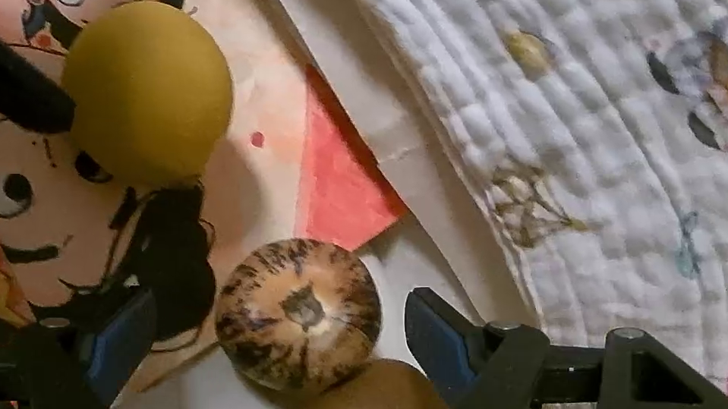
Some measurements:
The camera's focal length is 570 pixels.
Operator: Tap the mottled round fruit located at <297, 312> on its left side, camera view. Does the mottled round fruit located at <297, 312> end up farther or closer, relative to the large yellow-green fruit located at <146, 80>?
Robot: Farther.
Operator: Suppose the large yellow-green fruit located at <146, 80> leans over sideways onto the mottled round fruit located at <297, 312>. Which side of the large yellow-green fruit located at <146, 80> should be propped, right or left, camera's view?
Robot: Right.
